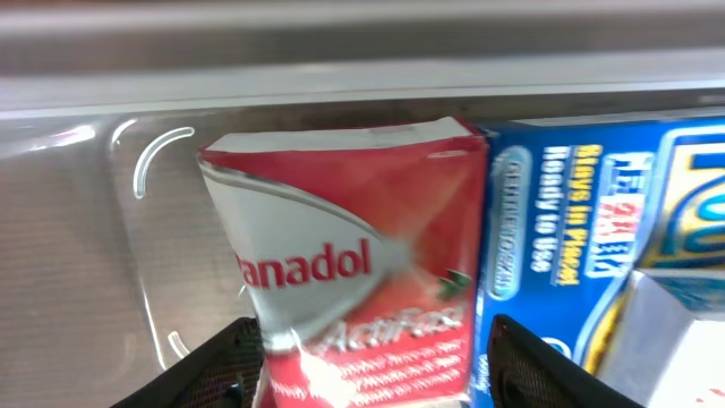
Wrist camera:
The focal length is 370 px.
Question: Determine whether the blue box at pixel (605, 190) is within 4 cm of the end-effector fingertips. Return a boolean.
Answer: false

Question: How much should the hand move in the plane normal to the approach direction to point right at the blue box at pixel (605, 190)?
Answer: 6.6 cm right / 3.2 cm up

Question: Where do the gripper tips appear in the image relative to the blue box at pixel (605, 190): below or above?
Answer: below

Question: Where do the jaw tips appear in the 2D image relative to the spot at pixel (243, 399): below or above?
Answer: above

